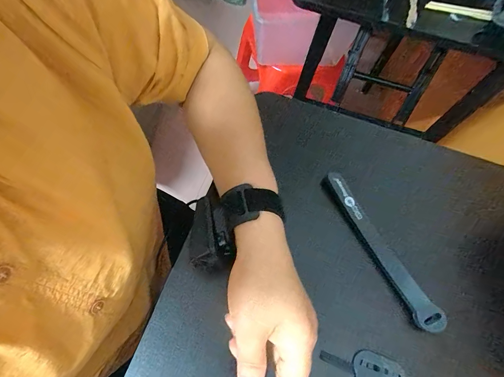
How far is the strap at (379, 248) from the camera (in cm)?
31.1
